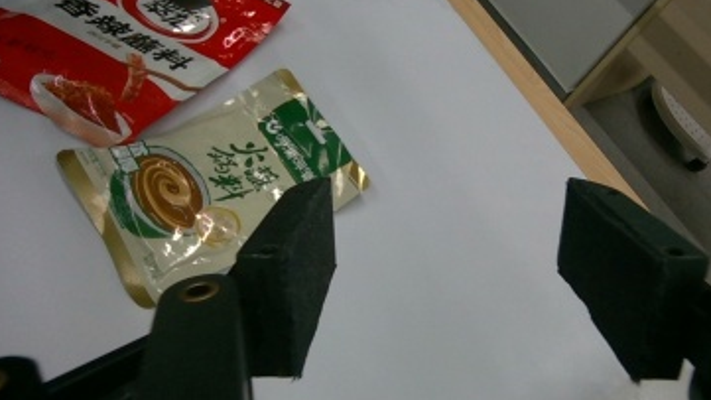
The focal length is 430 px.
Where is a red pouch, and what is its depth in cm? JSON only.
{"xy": [113, 34], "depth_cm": 34.2}
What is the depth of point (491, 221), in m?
0.39
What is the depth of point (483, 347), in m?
0.32
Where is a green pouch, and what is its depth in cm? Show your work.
Position in the image: (201, 190)
Opposite edges: (101, 231), (326, 122)
Size in the image = sqrt((326 - 101)^2 + (231 - 122)^2) = 250 px
Physical size ≈ 17.3 cm
Depth = focal length * physical size / size in the image = 430 * 17.3 / 250 = 29.8 cm
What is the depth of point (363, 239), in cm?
33.5
